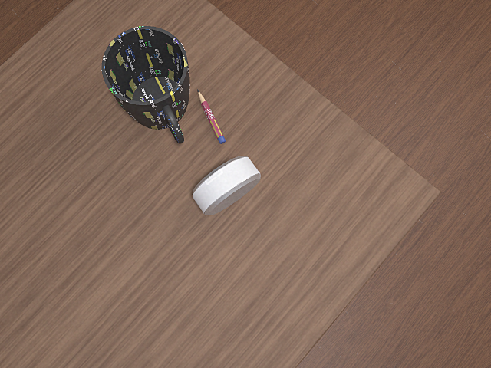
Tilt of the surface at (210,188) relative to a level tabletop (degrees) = 31
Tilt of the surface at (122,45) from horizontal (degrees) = 89
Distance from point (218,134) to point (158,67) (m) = 0.12
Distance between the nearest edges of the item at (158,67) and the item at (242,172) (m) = 0.06
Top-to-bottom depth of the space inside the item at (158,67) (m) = 0.11
